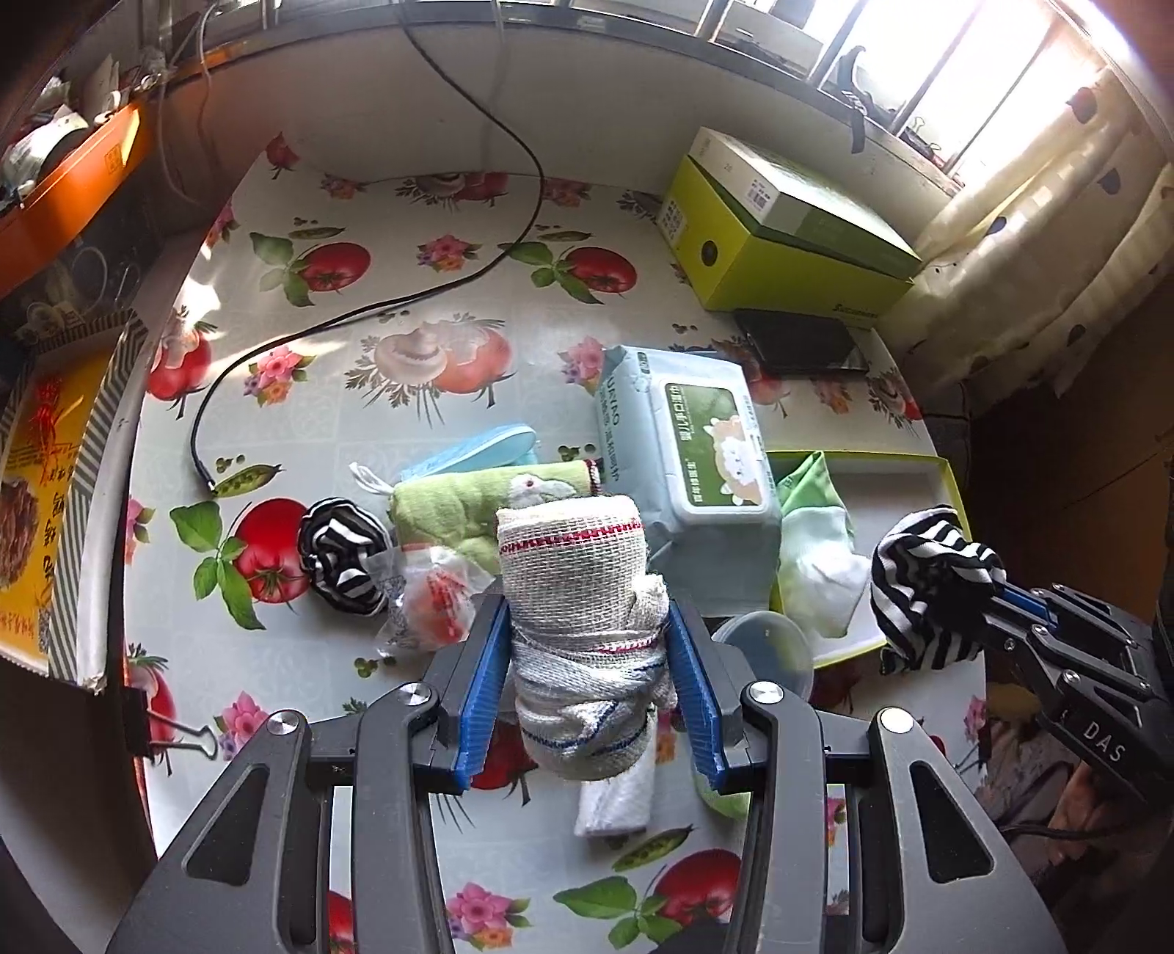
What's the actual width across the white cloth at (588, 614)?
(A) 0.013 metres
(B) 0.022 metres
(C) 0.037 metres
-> (C)
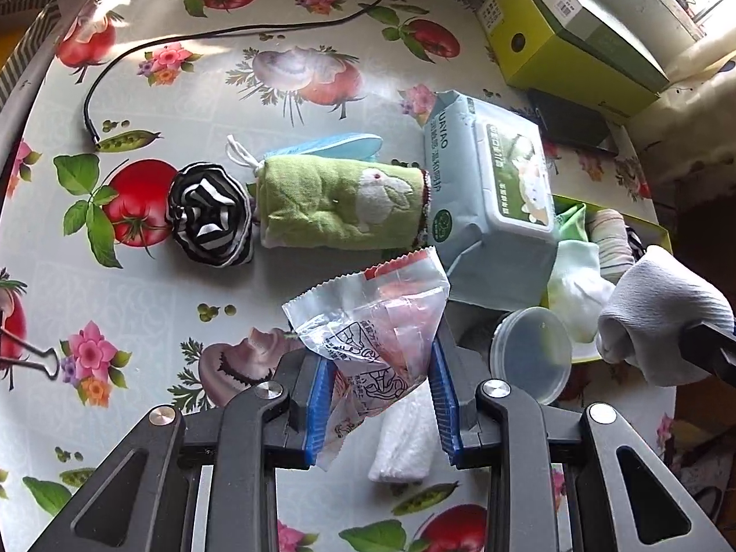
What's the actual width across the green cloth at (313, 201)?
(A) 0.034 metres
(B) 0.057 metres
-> (B)
